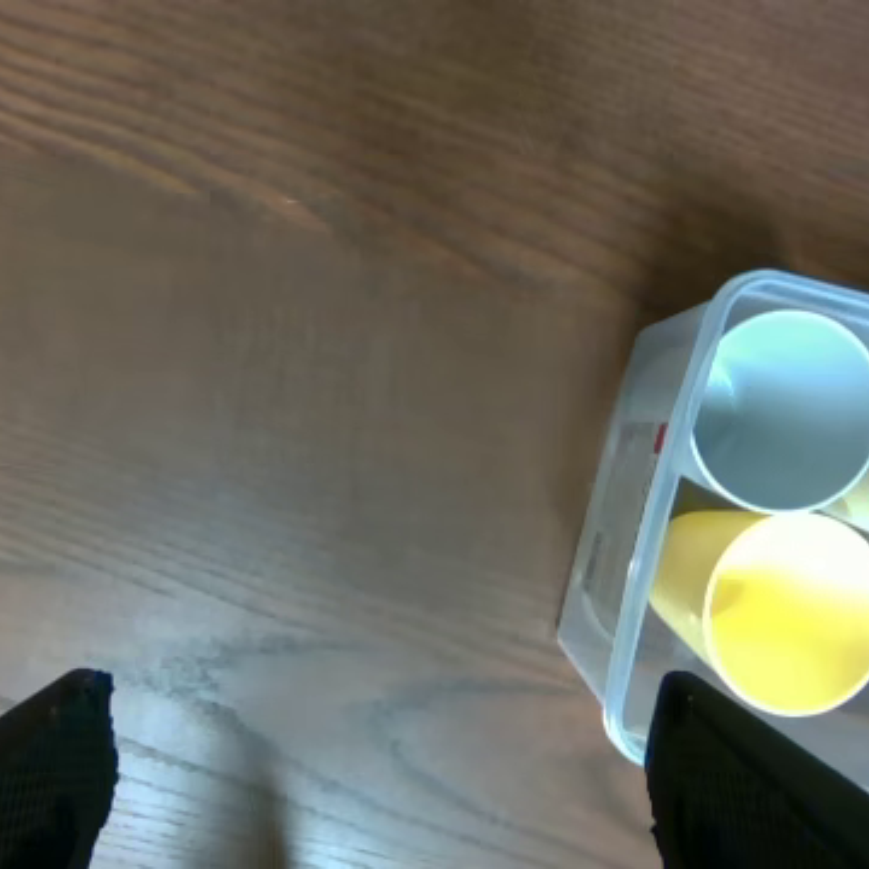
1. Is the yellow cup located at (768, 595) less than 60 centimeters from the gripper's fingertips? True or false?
true
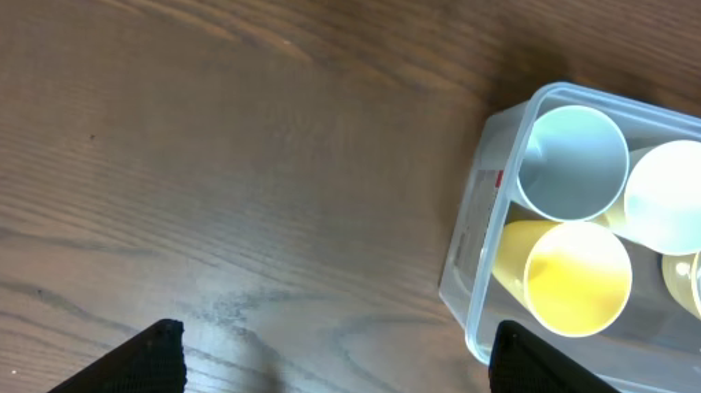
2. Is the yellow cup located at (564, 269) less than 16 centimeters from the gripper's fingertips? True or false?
false
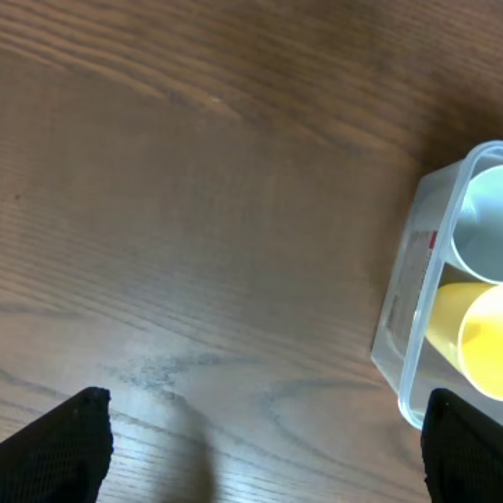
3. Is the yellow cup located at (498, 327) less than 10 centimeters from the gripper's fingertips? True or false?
false
